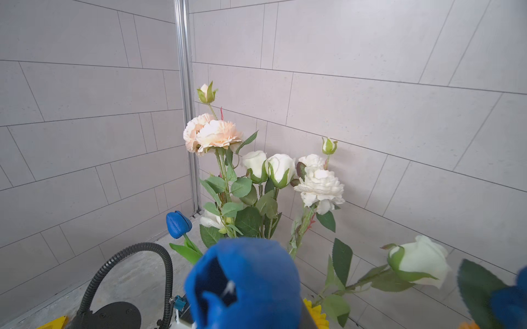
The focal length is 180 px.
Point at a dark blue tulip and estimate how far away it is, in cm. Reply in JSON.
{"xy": [178, 223], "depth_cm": 29.4}
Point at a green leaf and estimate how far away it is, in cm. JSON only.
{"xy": [473, 289], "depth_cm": 14.3}
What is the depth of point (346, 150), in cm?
40.8
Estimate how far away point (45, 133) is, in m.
0.454
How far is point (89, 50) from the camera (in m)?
0.460
